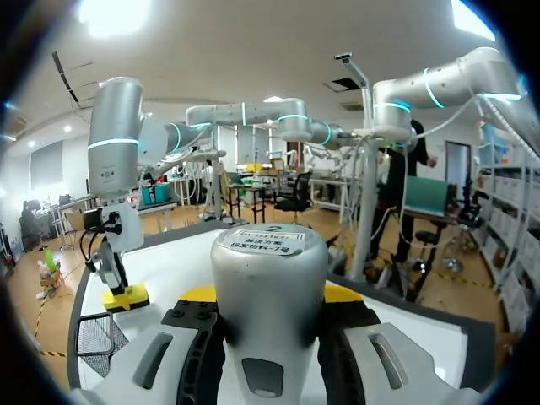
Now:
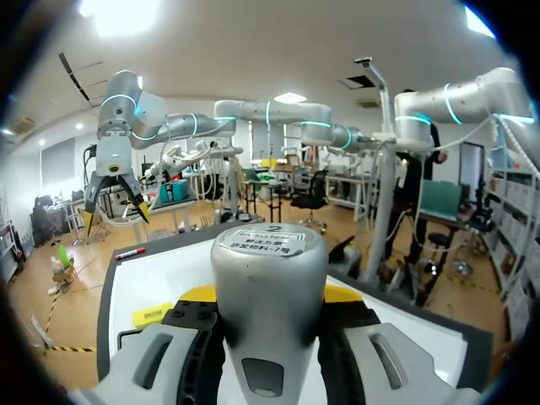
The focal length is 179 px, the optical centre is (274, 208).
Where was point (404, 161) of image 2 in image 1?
[387, 156]
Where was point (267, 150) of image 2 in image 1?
[252, 155]
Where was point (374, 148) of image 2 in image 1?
[355, 145]
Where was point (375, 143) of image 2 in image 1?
[355, 138]
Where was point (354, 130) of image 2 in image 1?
[335, 126]
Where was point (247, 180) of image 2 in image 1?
[231, 183]
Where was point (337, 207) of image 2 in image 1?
[323, 210]
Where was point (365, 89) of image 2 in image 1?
[350, 91]
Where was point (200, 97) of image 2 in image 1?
[185, 101]
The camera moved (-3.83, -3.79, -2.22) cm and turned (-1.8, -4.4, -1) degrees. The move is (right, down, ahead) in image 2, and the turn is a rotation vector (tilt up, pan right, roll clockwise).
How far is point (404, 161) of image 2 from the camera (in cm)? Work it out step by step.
Same point in image 1: (387, 156)
Lens distortion: too large to triangulate
Depth by eye ≈ 78.3 cm
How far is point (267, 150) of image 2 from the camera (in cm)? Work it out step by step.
Same point in image 1: (252, 155)
Lens distortion: small
With the camera's turn undone = (252, 155) rotated by (1.8, 4.4, 1) degrees = (267, 149)
Shift in y = 149 − 150 = -1 px, too small to triangulate
Depth by eye ≈ 506.0 cm
